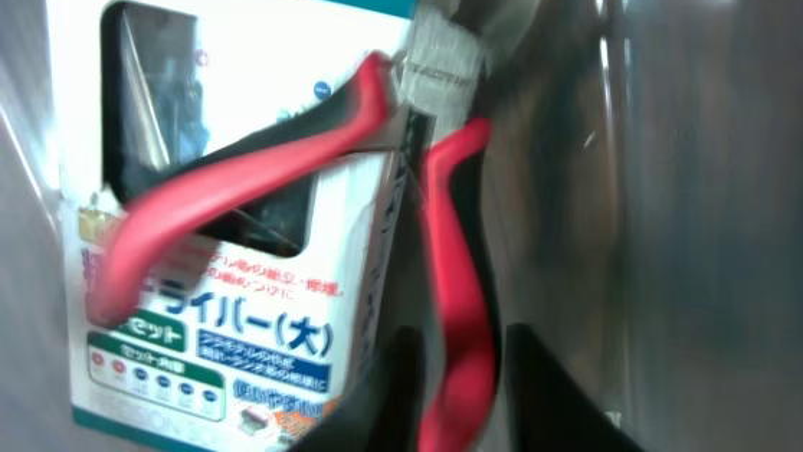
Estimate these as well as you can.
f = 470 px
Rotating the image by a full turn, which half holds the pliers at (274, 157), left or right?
left
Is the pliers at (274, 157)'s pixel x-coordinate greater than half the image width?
no
